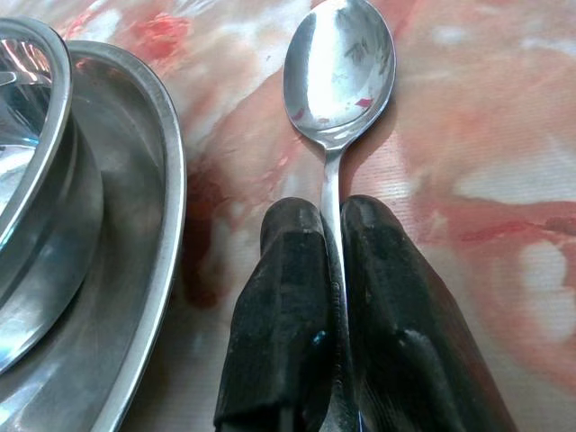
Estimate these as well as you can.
Pixel 76,265 sits 4.2 in from the camera.
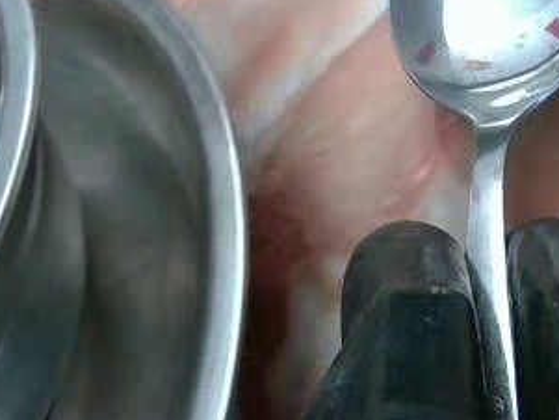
Pixel 357,301 sits 3.3 in from the camera.
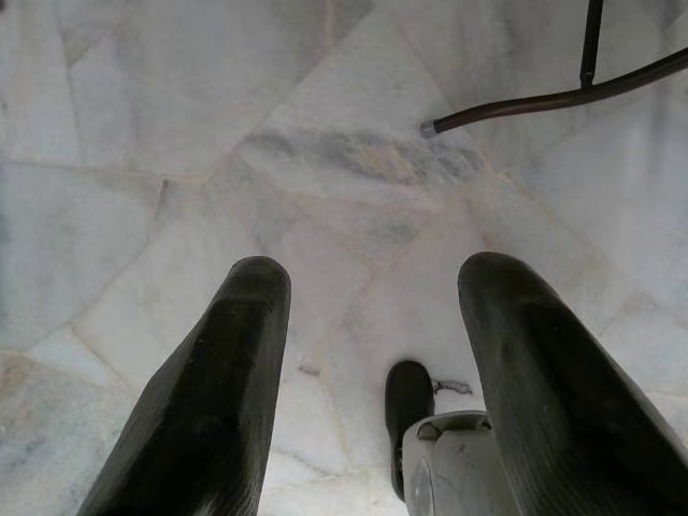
Pixel 338,116 sits 28.3 in from the camera.
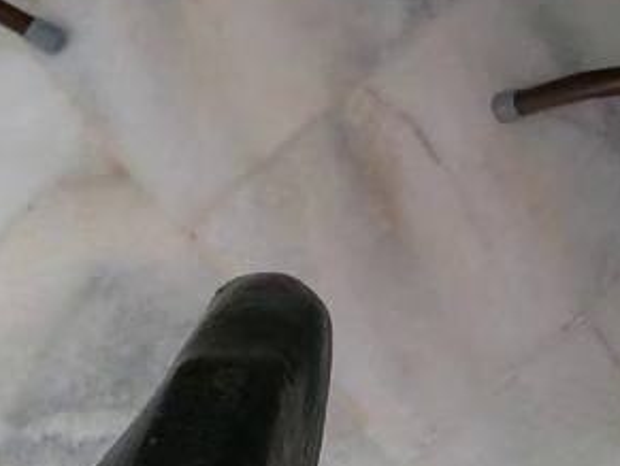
Pixel 403,388 sits 26.7 in from the camera.
